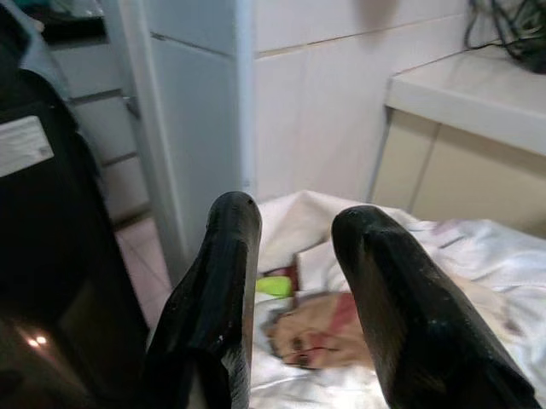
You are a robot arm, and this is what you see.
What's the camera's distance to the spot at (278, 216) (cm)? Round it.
30 cm
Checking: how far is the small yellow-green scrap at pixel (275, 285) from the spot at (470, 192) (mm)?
261 mm
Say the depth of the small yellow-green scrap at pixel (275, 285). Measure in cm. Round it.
29 cm
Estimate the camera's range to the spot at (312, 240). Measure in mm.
317 mm
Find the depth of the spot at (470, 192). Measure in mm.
395 mm
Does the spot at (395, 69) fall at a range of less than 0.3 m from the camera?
No
